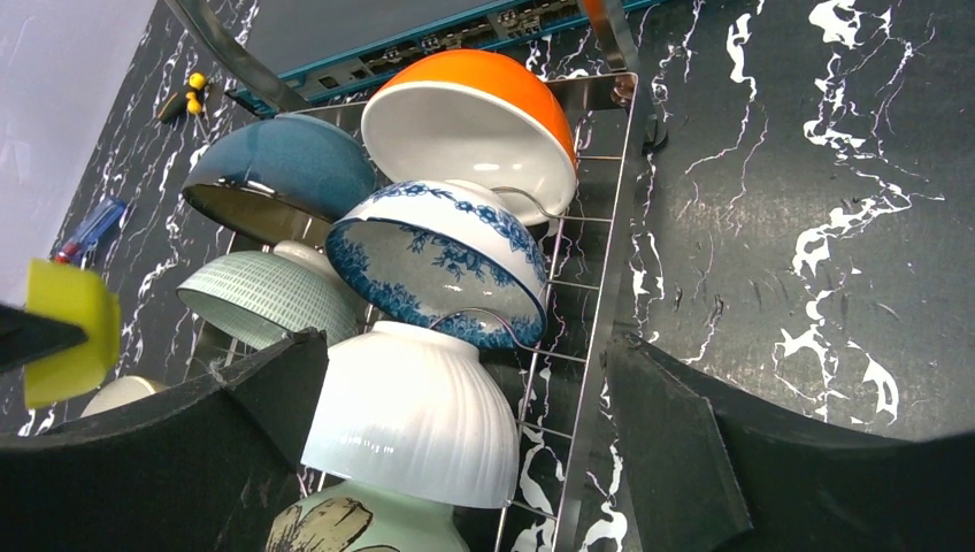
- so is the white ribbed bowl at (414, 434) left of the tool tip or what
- Yep
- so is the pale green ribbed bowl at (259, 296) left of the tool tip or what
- Yep
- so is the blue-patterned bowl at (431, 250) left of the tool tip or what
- Yep
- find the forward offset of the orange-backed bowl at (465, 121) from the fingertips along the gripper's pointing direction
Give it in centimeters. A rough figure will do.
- 14 centimeters
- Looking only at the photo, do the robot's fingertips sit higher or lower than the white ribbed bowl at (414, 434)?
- Higher
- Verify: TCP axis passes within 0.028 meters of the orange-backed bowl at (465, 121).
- Yep
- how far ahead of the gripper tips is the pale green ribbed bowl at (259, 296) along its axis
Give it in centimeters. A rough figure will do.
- 8 centimeters
